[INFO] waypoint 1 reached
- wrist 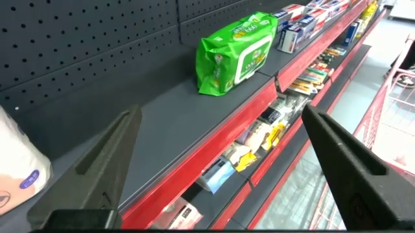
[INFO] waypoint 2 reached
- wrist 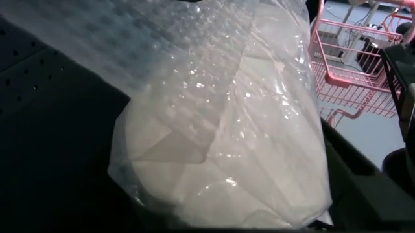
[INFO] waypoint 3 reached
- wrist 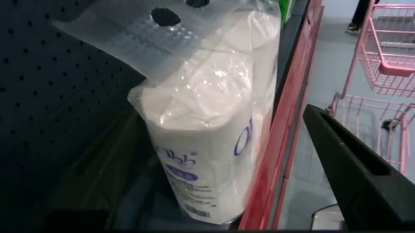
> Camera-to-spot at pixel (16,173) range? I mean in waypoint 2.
Maybe 21.8 centimetres.
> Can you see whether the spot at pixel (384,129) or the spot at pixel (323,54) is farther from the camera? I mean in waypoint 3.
The spot at pixel (323,54).
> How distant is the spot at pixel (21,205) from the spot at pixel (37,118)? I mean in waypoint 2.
I get 11.1 centimetres.
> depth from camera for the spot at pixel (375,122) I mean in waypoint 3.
About 141.3 centimetres.
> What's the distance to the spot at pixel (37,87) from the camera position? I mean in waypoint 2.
Around 28.1 centimetres.
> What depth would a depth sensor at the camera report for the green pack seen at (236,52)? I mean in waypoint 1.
Estimated at 36.5 centimetres.
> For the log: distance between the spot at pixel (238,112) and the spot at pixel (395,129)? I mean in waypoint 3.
Roughly 160.3 centimetres in a straight line.
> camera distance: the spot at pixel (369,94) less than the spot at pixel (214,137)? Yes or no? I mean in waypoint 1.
No.
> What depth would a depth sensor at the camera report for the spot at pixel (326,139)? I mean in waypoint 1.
Depth: 11.1 centimetres.
